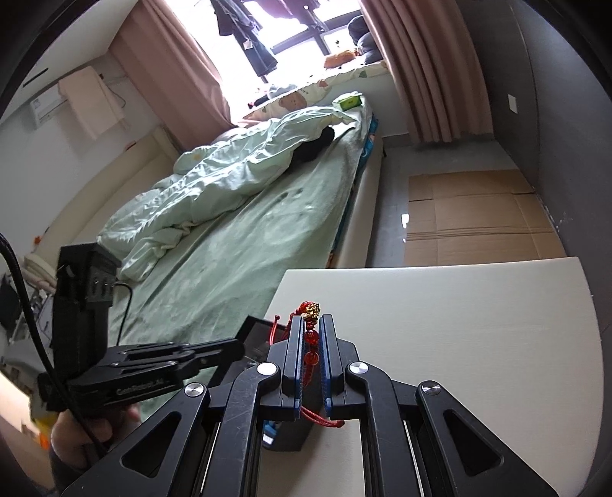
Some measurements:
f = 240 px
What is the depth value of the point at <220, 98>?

Approx. 135.9 centimeters.

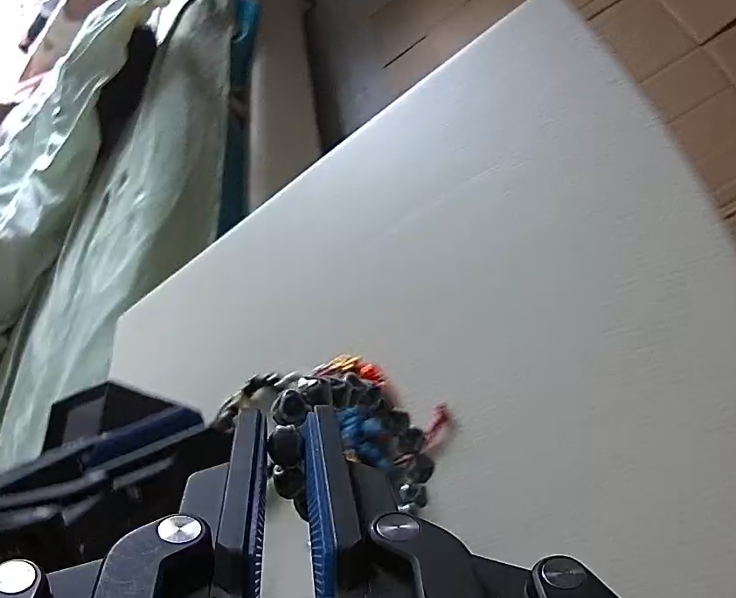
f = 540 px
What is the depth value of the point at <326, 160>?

Approx. 31.7 centimeters.

